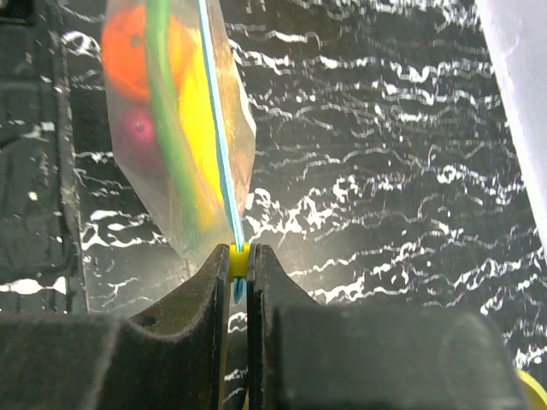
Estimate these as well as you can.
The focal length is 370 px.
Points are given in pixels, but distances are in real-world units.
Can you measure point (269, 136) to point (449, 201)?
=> ~0.303m.
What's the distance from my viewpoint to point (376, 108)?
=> ~0.556m.
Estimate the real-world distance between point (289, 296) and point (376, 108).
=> ~0.517m.
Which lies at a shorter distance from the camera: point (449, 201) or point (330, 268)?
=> Point (330, 268).
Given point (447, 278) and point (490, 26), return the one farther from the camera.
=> Point (490, 26).
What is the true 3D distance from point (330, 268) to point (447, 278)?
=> ~0.195m.
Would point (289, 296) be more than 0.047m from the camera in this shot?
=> Yep.
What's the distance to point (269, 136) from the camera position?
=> ~0.477m.
